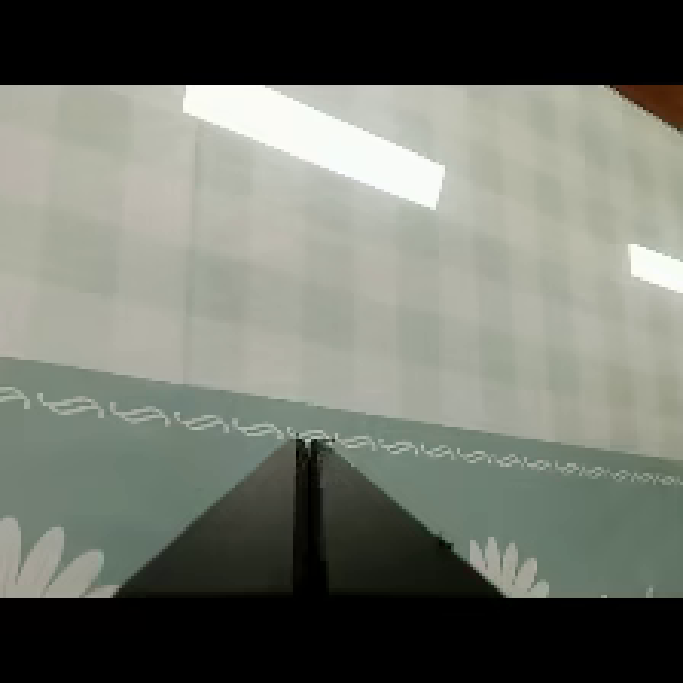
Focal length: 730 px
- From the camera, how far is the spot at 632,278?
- Approximately 0.671 metres.
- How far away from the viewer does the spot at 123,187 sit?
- Approximately 0.386 metres.
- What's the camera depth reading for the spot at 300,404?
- Approximately 0.424 metres.
